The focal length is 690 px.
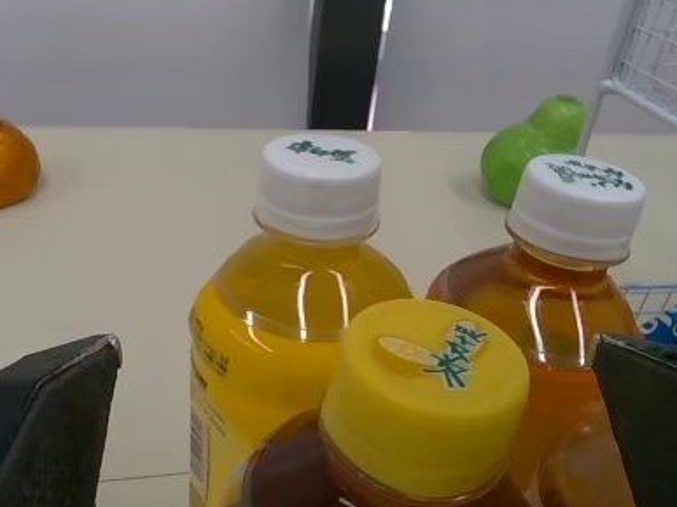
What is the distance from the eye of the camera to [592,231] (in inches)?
6.44

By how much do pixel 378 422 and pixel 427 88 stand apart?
29.43 inches

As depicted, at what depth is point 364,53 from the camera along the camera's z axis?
0.760 meters

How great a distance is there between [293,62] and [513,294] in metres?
0.633

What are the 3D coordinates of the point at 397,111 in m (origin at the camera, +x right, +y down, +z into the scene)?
(0.068, -0.164, 0.812)

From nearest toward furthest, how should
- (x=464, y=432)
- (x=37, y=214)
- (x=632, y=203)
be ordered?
(x=464, y=432)
(x=632, y=203)
(x=37, y=214)

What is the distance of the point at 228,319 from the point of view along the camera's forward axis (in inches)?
6.67

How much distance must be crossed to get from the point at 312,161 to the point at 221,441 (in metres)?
0.079

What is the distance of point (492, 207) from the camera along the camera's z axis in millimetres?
522

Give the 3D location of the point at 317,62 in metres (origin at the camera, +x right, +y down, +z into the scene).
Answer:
(-0.023, -0.205, 0.755)

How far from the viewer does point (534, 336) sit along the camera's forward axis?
0.173 meters

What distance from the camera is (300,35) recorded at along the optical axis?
75.3 centimetres

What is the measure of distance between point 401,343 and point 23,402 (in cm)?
5.3

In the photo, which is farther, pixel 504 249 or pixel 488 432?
pixel 504 249

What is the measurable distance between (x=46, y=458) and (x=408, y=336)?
54 mm

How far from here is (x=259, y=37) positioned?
2.433 feet

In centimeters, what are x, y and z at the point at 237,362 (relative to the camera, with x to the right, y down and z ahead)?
(-2.5, 2.7, 16.6)

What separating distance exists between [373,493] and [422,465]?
0.41 inches

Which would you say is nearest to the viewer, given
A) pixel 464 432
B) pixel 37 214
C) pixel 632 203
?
pixel 464 432

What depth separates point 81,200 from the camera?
0.462 meters

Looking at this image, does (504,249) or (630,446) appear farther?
(504,249)

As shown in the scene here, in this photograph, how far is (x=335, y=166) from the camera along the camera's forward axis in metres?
0.159

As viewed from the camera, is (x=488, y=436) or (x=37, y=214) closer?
(x=488, y=436)
